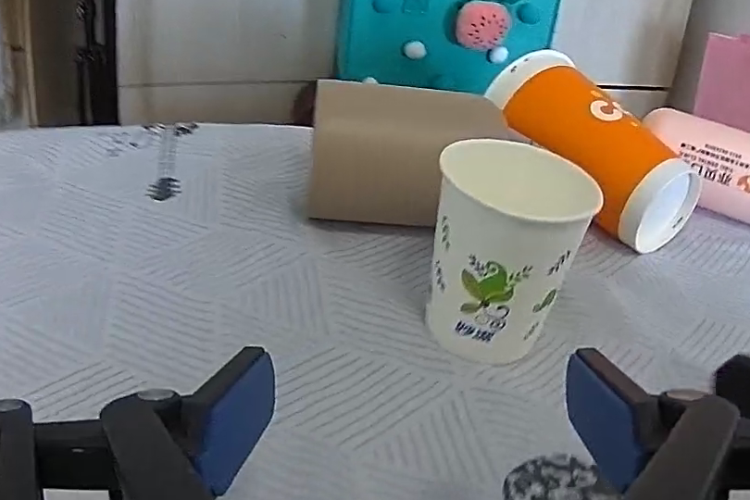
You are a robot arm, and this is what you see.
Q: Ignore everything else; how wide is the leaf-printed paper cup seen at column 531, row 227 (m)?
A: It measures about 0.057 meters.
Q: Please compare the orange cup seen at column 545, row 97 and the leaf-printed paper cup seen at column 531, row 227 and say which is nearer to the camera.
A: That's the leaf-printed paper cup.
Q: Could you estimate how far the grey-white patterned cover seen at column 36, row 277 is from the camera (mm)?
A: It's about 297 millimeters away.
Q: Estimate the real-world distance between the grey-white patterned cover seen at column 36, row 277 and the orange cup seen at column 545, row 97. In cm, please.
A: approx 31.2 centimeters
